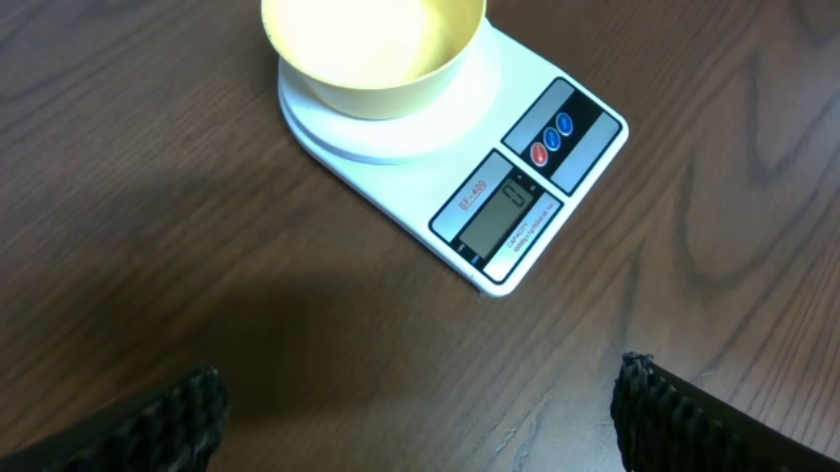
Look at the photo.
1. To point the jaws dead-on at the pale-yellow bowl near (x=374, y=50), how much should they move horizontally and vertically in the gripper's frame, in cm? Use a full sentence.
Depth aside, aligning with the pale-yellow bowl needs a move of 2.9 cm left and 6.0 cm up.
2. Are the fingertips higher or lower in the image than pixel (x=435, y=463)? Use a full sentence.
The fingertips are higher in the image.
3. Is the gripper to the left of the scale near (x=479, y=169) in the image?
yes
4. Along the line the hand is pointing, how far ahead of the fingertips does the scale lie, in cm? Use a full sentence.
The approach depth from the fingertips to the scale is about 18.0 cm.
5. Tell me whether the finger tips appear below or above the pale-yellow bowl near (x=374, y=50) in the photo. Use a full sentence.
The finger tips appear below the pale-yellow bowl near (x=374, y=50) in the photo.
